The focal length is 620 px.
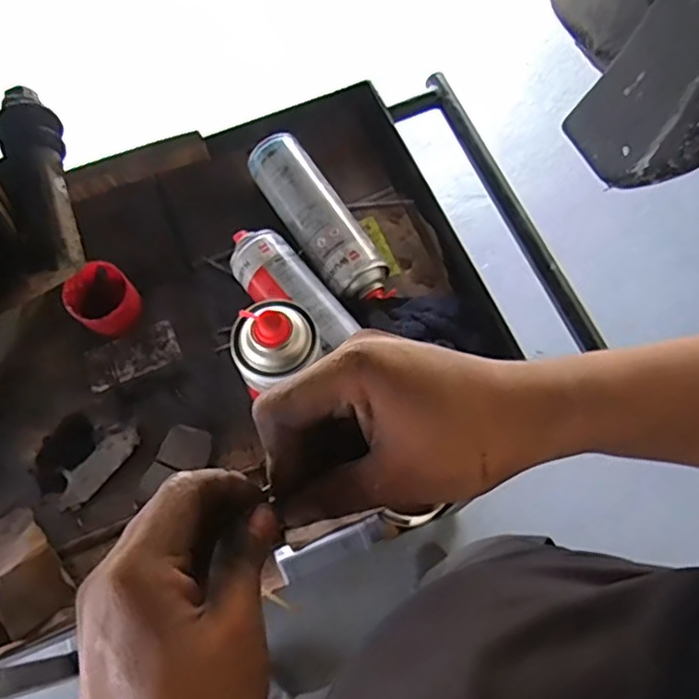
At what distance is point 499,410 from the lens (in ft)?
0.870

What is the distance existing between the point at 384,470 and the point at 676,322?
1622mm

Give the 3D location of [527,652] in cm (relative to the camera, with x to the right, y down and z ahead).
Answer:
(8.4, 14.2, 29.3)

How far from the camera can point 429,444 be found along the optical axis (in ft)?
0.853

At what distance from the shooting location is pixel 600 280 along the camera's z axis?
1.686 metres

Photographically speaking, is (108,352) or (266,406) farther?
(108,352)

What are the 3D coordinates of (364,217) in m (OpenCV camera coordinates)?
(0.017, -0.150, 0.706)

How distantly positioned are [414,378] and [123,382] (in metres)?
0.470

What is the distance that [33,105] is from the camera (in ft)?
0.881

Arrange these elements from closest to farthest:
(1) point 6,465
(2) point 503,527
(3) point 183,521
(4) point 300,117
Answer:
1. (3) point 183,521
2. (1) point 6,465
3. (4) point 300,117
4. (2) point 503,527

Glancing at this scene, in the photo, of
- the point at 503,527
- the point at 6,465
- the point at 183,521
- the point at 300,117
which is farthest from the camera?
the point at 503,527

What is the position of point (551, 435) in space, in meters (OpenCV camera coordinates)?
(0.089, 0.038, 0.275)

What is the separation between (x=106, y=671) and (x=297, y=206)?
1.679 feet

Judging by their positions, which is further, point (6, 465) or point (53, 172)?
point (6, 465)

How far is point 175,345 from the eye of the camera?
659 mm

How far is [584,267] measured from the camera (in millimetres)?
1688

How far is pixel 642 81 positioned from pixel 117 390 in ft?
1.891

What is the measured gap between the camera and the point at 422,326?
0.632 meters

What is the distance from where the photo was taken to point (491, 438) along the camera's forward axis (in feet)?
0.861

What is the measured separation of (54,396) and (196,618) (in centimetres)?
47.9

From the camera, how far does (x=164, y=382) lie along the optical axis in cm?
64.8

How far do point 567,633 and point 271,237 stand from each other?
1.544ft

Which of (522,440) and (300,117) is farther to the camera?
(300,117)
